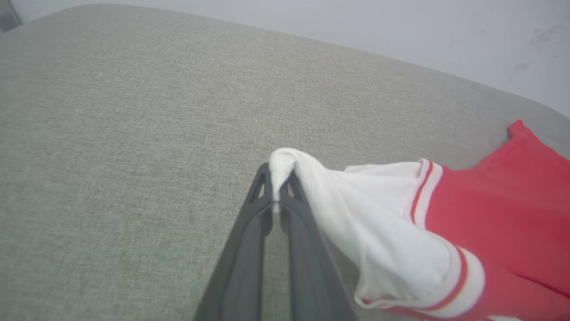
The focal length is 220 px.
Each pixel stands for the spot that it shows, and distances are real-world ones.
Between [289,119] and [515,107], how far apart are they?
1.432 feet

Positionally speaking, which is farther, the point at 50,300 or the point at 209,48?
the point at 209,48

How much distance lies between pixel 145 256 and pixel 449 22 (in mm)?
770

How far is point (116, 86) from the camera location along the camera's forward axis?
19.5cm

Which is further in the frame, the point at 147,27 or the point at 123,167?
the point at 147,27

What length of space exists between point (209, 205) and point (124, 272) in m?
0.057

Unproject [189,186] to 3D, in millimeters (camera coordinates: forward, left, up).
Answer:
(148, 65, -22)

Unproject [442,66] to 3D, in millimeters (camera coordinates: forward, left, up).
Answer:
(624, -469, 258)

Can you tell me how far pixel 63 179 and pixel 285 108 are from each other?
0.585 ft

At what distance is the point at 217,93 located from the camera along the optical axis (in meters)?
0.213

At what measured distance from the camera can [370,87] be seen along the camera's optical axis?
282 mm

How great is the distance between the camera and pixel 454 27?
1.801ft

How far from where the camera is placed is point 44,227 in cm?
11.8

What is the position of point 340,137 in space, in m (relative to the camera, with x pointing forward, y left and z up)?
(0.205, -0.054, 0.016)

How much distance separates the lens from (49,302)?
101 mm

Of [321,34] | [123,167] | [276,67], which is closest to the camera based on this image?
[123,167]

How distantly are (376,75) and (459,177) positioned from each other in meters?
0.183

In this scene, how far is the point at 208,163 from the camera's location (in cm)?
16.2

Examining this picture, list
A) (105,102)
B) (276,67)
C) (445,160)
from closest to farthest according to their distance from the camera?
(105,102), (445,160), (276,67)

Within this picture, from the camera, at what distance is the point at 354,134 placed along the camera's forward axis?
0.212 m

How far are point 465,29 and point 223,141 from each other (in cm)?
72.3

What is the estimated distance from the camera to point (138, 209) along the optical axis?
5.27 inches

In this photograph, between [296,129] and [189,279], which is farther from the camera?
[296,129]
